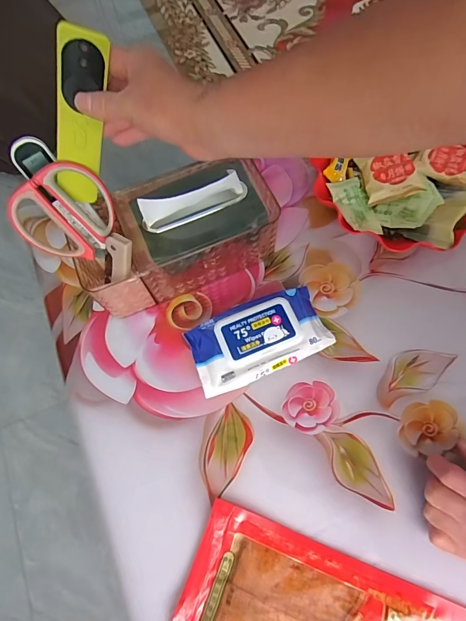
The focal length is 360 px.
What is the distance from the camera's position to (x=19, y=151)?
34.8 cm

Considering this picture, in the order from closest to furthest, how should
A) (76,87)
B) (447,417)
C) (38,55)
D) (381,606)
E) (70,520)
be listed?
(76,87) < (381,606) < (447,417) < (70,520) < (38,55)

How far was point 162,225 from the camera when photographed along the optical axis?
0.403m

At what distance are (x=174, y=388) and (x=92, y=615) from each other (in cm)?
61.0

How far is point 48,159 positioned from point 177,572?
0.449 meters

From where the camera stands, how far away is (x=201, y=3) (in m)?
1.398

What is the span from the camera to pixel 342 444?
395 millimetres

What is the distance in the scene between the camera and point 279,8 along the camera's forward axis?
4.479 feet

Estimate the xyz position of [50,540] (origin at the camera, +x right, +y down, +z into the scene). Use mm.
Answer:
(-383, 482, 748)

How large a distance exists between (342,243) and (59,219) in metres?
0.350

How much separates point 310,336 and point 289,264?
0.113 meters

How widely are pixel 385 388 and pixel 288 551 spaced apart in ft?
0.667

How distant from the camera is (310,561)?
35.0cm

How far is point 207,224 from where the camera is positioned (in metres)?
0.443

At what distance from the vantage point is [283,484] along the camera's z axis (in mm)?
383

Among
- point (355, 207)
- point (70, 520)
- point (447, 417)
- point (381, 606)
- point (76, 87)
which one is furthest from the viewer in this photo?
point (70, 520)

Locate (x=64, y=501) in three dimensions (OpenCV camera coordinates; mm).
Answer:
(-365, 414, 772)

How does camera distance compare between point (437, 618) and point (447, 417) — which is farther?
point (447, 417)

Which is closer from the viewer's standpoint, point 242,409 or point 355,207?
point 242,409

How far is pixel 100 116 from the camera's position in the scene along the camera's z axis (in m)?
0.311

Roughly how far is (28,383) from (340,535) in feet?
2.645

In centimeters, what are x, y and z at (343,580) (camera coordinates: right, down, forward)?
(10.7, 25.9, 34.2)

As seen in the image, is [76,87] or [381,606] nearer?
[76,87]
